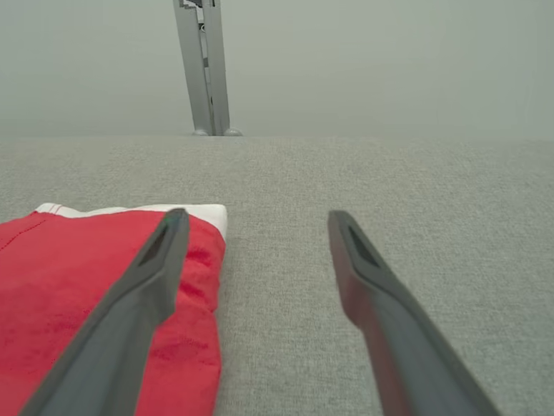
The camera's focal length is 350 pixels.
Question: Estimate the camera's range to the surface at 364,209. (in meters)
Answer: Somewhere near 0.296 meters.

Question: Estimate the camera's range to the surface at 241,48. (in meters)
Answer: Somewhere near 0.622 meters.

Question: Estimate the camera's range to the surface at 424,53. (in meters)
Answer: Somewhere near 0.629 meters.

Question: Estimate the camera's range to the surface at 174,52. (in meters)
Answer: Somewhere near 0.624 meters.

